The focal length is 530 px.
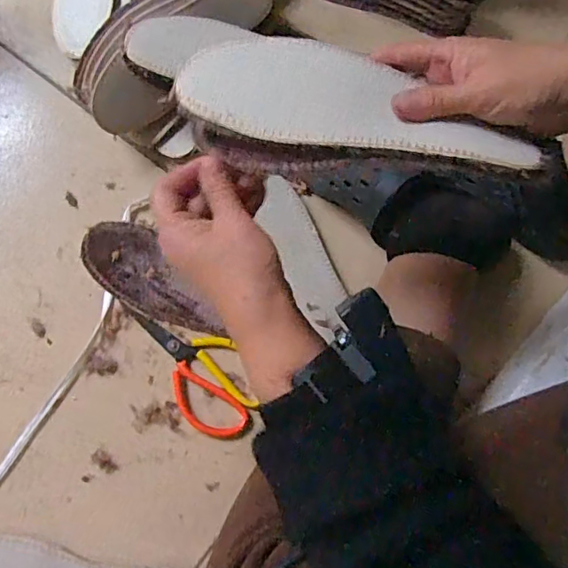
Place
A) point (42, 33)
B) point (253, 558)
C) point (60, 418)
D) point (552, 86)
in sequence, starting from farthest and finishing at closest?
point (42, 33) > point (60, 418) > point (253, 558) > point (552, 86)

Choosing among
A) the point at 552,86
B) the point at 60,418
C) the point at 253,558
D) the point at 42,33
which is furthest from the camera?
the point at 42,33

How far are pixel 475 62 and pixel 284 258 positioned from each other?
11.71 inches

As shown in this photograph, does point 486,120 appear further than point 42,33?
No

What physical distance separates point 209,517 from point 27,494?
0.17 m

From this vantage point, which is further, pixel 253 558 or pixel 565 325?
pixel 565 325

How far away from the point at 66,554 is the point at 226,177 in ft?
1.31

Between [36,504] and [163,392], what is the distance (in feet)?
0.50

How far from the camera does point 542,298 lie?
63.7 cm

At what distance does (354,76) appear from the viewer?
348 mm

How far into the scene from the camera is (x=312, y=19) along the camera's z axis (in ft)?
2.17

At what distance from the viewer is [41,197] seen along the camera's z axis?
0.58m

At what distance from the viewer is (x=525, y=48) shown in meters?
0.33

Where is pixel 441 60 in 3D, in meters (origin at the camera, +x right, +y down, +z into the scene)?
(0.106, -0.152, 0.345)

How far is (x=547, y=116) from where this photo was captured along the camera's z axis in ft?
1.08

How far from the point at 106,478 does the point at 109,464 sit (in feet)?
0.04

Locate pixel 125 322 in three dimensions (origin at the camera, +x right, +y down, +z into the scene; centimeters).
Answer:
(-16.8, 3.6, 56.0)

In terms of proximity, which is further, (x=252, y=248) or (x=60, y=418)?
(x=60, y=418)

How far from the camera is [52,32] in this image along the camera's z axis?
60.3 cm

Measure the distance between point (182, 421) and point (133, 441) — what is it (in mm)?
51

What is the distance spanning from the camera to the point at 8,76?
592 mm

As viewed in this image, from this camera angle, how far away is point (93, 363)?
0.55 m

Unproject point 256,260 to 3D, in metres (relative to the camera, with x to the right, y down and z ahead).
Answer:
(-0.018, -0.017, 0.337)
